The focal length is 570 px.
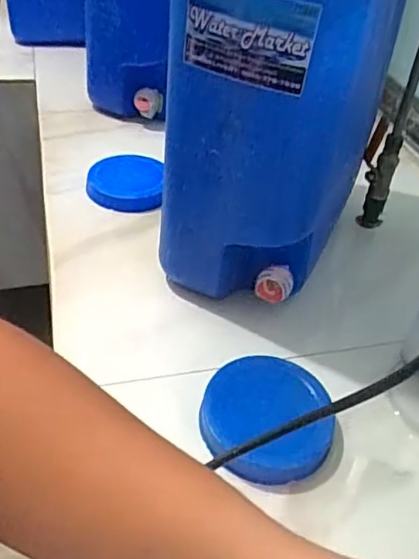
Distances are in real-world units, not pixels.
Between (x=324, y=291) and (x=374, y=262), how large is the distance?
0.081 meters

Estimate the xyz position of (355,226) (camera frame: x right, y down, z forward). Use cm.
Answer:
(20.8, -7.6, 81.4)

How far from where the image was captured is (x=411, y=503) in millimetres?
494

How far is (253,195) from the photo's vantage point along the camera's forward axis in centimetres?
55.2

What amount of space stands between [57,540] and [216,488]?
83 millimetres

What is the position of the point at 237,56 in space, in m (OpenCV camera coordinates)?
(0.023, -0.181, 0.456)

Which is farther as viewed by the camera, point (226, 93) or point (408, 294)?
point (408, 294)

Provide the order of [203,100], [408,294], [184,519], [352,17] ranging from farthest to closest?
[408,294]
[203,100]
[352,17]
[184,519]

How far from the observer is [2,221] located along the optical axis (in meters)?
1.119

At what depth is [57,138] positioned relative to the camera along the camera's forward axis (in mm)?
889

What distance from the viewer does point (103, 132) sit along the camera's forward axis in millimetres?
907

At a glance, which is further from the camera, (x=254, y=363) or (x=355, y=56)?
(x=254, y=363)

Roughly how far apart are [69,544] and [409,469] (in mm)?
335

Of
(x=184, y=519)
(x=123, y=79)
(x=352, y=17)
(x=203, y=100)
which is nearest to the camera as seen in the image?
(x=184, y=519)

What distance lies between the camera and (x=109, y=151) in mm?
862

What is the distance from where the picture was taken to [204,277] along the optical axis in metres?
0.638

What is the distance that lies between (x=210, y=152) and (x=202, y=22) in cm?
12.3

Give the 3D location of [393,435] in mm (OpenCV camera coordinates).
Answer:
(169, 143, 538)

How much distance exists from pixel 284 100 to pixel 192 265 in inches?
9.26

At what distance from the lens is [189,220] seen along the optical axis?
0.620 metres

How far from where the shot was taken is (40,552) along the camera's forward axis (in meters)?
0.301

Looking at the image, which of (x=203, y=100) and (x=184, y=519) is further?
(x=203, y=100)

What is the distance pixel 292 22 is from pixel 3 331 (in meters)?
0.307
